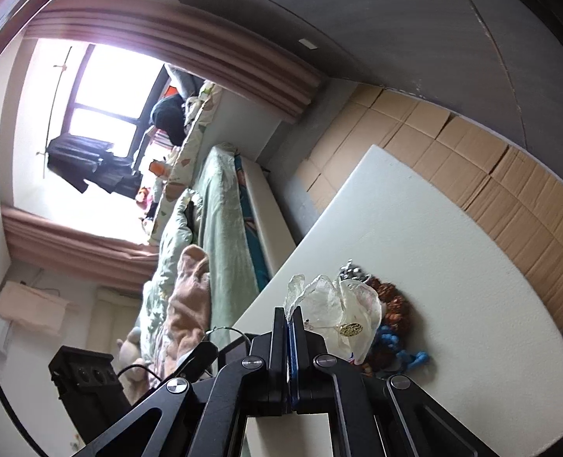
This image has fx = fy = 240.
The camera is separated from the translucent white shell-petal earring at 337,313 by 131 mm.
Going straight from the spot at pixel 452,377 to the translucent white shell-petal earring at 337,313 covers 114 mm.
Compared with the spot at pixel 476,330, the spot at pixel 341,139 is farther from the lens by 987 mm.
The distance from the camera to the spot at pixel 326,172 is 1139 mm.
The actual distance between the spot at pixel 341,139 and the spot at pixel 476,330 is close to 1123 mm.
